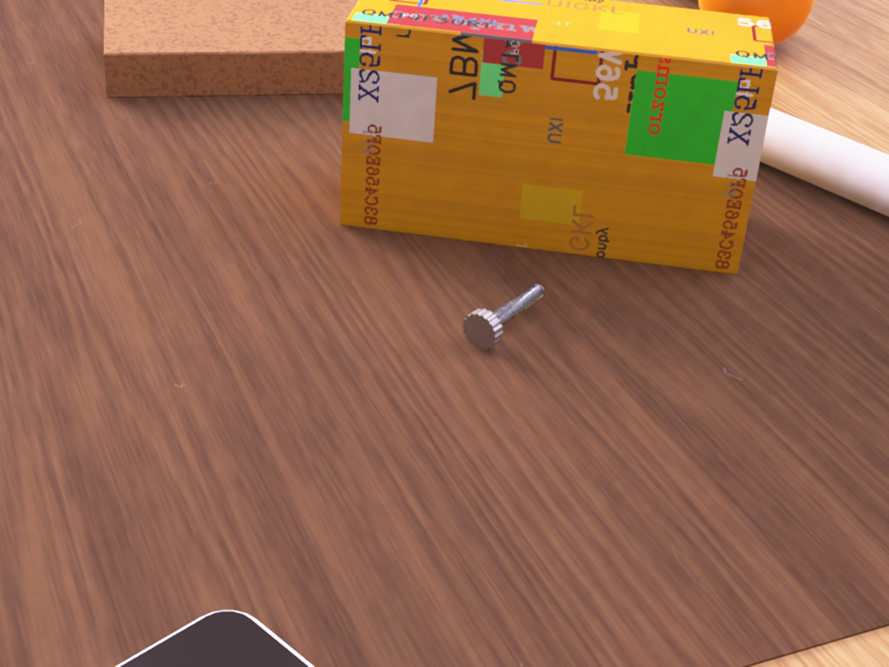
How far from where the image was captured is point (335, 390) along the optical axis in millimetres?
478

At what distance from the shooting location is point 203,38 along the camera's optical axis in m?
0.690

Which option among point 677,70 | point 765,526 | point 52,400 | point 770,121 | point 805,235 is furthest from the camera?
point 770,121

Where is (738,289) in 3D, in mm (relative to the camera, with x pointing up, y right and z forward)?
(18, 117, 557)

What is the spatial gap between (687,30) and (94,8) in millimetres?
379

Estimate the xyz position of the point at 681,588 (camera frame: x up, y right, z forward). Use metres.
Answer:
(-0.074, 0.068, 0.404)

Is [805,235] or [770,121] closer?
[805,235]

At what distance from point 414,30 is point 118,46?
20.5 centimetres

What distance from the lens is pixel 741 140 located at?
1.758ft

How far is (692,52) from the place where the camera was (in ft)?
1.732

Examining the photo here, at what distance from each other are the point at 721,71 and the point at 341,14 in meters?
0.272

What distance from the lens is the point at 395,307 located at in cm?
52.8

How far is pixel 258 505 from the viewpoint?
16.68 inches

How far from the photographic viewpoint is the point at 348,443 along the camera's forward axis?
453mm

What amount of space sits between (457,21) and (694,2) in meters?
0.364

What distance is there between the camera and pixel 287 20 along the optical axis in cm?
72.0

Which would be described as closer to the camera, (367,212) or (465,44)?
(465,44)
